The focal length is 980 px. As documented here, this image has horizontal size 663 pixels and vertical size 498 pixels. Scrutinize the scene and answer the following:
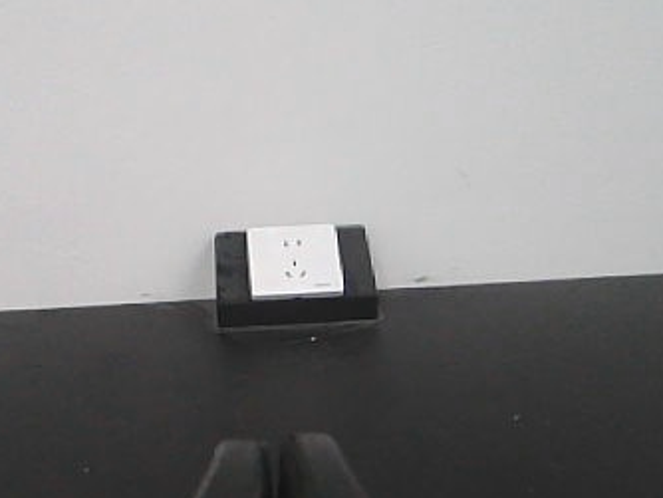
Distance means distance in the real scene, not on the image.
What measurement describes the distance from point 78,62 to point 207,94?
11.9 cm

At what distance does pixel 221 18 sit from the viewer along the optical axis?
2.883 feet

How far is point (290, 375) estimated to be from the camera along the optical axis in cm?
75.6

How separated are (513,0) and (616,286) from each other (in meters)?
0.289

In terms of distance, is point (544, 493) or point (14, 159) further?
point (14, 159)

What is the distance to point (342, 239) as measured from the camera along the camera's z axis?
0.929 m

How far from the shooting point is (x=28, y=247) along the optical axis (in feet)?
3.020

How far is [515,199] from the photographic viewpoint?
96.5cm

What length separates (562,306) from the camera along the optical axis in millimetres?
901

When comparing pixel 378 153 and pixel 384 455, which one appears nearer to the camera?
pixel 384 455

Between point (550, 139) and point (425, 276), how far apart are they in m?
0.177

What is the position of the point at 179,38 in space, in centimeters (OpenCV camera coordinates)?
(-13.7, -19.1, 87.9)

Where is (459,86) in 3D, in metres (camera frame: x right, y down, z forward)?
(0.119, -0.153, 0.925)

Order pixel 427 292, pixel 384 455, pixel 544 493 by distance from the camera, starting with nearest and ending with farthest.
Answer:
pixel 544 493 → pixel 384 455 → pixel 427 292

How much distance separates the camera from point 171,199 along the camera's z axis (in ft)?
3.040

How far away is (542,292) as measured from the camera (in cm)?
94.3

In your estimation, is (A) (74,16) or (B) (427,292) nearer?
(A) (74,16)

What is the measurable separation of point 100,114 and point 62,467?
386mm

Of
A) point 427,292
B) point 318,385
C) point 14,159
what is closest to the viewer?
point 318,385

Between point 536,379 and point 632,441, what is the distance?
111 mm

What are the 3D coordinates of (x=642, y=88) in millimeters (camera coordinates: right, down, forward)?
(292, -152, 945)

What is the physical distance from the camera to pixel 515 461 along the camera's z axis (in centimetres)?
62.1

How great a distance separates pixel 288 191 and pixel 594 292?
0.304 m
